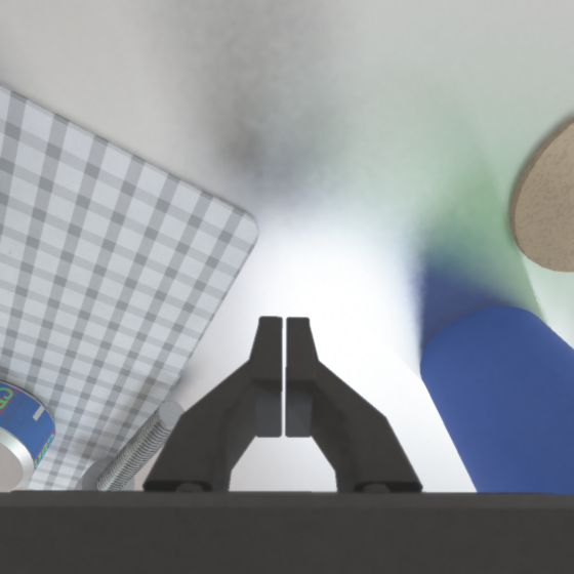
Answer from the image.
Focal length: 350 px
Distance between end-effector fingertips and the bolt in centimetres? Roughly is fine.
~17 centimeters.
which way to nudge the arm for the mug, left or right
Right.
how far is the spot at <504, 6> away from the gripper tips
Report lengths in centimetres. Roughly is fine.
~16 centimeters.
Advance the TCP 3 centimeters along its approach direction: would it remain short of the mug? True or false?
False.
Say the depth of the spot at <135, 382>. Report lengths in centimetres. Roughly is fine.
~23 centimeters.
The spot at <314, 477> right of the gripper? True or false?
True.
